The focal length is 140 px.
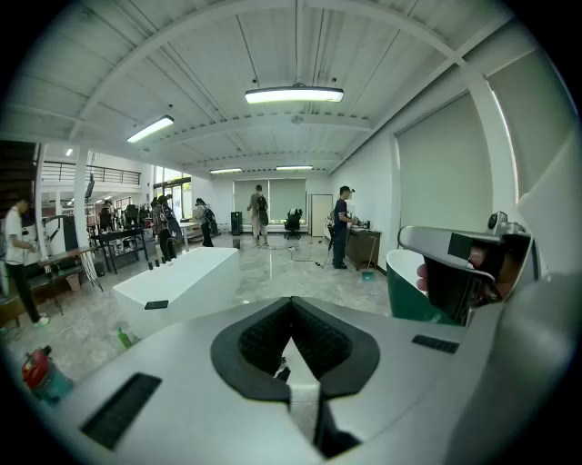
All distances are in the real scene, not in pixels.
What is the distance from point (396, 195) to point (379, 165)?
2.429ft

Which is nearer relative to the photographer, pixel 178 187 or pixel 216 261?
pixel 216 261

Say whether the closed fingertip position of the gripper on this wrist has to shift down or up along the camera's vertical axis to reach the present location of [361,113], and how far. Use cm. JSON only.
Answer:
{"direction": "up", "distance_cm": 216.3}

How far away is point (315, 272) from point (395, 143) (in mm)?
2850

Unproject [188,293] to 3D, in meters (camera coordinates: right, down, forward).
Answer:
(-0.832, 0.529, 0.920)

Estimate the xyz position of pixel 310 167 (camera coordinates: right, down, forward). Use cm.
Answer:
(66.0, -201.6, 421.5)

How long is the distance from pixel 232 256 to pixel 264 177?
4168 millimetres

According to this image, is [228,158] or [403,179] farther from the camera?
[228,158]

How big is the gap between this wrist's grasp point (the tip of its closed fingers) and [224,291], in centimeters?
179.2

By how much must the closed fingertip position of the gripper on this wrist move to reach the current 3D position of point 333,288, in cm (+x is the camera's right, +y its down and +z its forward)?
(65.1, 84.9, 184.9)

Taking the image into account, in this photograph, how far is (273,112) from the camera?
1.983 m

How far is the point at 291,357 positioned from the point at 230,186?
5.701 meters

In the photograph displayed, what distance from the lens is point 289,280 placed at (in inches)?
88.12

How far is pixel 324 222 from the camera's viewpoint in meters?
5.533

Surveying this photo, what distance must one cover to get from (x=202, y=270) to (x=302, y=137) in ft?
11.137

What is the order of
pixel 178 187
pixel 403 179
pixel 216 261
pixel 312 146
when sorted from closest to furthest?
1. pixel 216 261
2. pixel 403 179
3. pixel 312 146
4. pixel 178 187

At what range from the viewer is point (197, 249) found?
6.295 ft

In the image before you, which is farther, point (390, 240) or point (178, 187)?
point (178, 187)

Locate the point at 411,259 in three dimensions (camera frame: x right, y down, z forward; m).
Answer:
(1.487, 0.366, 1.349)

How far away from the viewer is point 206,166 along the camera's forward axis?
395.8 centimetres

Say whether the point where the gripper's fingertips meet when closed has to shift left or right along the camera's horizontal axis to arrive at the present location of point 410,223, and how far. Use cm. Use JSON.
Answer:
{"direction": "right", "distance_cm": 197.7}

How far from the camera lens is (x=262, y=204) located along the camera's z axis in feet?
12.368

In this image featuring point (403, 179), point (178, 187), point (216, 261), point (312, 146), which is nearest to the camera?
point (216, 261)

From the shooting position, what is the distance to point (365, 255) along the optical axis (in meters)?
2.501

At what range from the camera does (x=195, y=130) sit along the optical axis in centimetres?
206.3

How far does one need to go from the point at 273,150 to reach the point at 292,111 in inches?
70.01

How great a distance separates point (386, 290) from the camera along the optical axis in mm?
1773
